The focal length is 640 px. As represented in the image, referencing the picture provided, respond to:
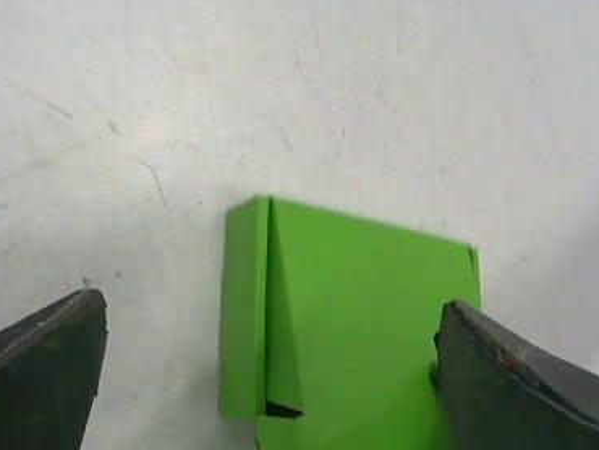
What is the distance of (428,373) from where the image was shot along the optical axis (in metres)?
0.248

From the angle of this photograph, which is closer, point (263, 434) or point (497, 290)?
point (263, 434)

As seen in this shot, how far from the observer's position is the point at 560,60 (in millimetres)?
455

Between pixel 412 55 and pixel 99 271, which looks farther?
pixel 412 55

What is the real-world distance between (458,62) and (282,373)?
0.785 feet

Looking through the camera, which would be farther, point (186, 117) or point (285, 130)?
point (285, 130)

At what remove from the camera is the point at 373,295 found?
0.244 m

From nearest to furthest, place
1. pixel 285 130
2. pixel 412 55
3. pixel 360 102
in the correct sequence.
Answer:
pixel 285 130
pixel 360 102
pixel 412 55

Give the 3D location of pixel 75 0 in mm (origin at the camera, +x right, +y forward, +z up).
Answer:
(-81, 230, 81)

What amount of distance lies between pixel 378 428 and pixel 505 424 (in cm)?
12.9

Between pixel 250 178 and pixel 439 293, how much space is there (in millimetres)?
93

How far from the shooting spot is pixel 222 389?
233mm

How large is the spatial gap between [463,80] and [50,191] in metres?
0.253

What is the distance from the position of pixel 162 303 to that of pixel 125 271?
18 millimetres

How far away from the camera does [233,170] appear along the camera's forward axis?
259 mm

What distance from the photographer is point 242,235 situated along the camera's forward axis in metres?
0.239

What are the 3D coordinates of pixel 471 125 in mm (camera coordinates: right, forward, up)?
(100, 370, 57)

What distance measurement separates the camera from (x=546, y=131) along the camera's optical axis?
1.387ft

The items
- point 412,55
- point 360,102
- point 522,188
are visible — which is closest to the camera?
point 360,102

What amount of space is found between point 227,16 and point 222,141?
0.057 m

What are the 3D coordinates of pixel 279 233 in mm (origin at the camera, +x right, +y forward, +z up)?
(-7, 228, -3)

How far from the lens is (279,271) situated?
0.224 meters

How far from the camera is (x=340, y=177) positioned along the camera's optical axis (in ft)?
0.973
